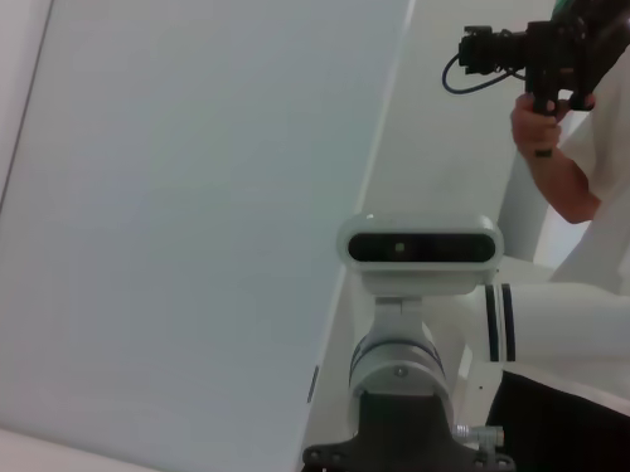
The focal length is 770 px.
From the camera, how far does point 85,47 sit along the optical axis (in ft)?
2.790

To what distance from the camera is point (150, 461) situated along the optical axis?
2.758 ft

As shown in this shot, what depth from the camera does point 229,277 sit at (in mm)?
853

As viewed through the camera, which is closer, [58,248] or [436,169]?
[58,248]

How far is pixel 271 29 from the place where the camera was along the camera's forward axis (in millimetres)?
857

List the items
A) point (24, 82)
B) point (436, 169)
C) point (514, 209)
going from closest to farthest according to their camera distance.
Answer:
point (24, 82) < point (436, 169) < point (514, 209)

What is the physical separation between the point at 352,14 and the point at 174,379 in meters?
0.452

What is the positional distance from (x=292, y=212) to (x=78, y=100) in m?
0.267

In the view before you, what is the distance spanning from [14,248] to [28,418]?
18.8 cm

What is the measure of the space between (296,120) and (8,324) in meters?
0.391

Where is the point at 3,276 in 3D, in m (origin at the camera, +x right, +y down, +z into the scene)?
(-0.343, 0.045, 0.845)

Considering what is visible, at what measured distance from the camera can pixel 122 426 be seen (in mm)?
844

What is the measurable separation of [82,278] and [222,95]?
25.6cm

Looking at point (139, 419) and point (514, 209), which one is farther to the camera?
point (514, 209)

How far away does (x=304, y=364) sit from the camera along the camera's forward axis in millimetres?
857

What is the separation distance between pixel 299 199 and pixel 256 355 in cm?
18.1

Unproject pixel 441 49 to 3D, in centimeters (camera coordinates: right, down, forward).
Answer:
(33.3, -49.2, 204.3)

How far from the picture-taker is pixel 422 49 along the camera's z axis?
2.043 m

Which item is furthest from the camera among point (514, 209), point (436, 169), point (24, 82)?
point (514, 209)

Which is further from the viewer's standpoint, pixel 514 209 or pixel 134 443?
pixel 514 209

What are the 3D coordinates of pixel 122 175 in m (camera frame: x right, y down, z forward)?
(-0.213, -0.067, 0.850)

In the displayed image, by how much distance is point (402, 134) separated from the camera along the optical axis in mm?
2041

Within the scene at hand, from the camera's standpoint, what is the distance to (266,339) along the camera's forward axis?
85.4cm
